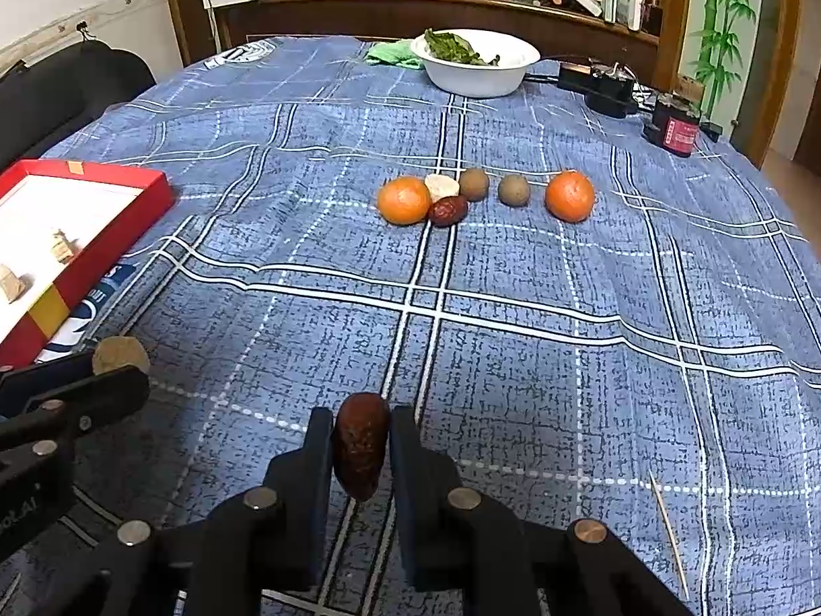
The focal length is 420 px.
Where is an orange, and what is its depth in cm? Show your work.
Position in the image: (404, 196)
Opposite edges: (376, 200), (430, 200)
Size in pixels = 430 - 376 = 54 px
Physical size ≈ 3.2 cm
Depth = focal length * physical size / size in pixels = 420 * 3.2 / 54 = 24.9 cm
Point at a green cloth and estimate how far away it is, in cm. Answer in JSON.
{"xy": [397, 53], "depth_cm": 48.5}
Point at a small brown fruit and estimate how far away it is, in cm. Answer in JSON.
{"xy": [513, 190], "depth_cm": 24.4}
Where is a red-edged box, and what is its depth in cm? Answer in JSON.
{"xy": [101, 205], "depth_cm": 29.2}
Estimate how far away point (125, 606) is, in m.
0.04
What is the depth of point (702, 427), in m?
0.14
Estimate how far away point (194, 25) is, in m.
1.10
